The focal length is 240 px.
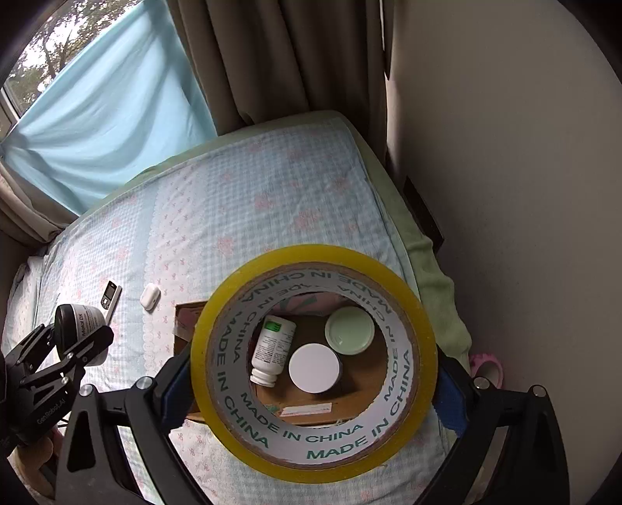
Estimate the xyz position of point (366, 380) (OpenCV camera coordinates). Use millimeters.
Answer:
(81, 169, 318)

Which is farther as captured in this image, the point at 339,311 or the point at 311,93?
the point at 311,93

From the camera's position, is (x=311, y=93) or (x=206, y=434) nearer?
(x=206, y=434)

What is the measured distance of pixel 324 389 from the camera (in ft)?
0.920

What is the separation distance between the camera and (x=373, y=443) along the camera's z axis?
74mm

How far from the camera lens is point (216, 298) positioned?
0.087m

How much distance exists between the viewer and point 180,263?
1.527ft

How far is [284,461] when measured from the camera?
73 mm

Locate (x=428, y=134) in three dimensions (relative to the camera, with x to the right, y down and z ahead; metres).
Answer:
(0.296, -0.334, 0.485)

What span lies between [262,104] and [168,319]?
0.664 meters

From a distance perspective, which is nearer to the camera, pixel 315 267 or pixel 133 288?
pixel 315 267

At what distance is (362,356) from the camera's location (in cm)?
33.5

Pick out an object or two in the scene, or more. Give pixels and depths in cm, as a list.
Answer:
- white bottle [271, 349]: 32.4 cm
- yellow tape roll [411, 310]: 8.4 cm
- white-lidded jar [315, 367]: 29.5 cm
- green-lidded jar [350, 330]: 32.0 cm

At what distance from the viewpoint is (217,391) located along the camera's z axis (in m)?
0.084

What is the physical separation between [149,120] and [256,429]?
1.078 metres

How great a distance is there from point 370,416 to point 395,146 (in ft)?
2.687

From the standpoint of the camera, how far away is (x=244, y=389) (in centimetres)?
10.0

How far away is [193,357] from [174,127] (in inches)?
40.91
